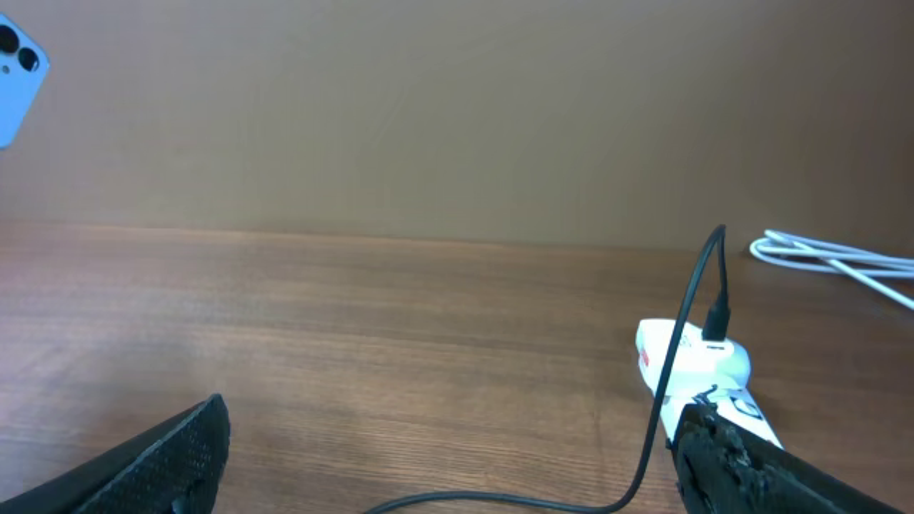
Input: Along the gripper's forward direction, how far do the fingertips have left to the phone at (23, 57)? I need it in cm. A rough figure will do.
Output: That'd be 22 cm.
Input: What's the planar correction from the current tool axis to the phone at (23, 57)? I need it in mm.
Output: The gripper should go 249 mm left and 65 mm up.
